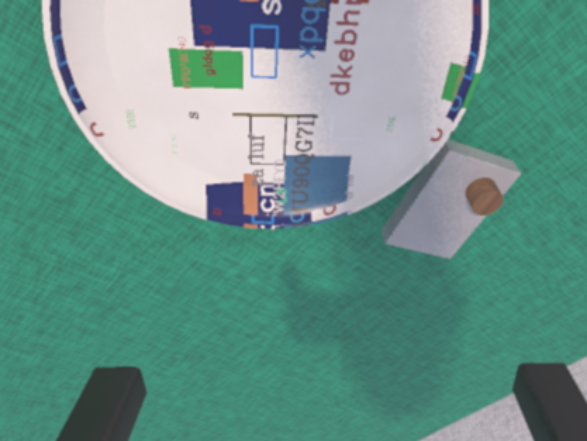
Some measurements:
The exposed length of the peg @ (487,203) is 1.3 centimeters.
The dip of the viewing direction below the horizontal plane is 47°.
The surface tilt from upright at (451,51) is 65°.
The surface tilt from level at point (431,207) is 0°.
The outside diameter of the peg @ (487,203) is 1.9 centimeters.
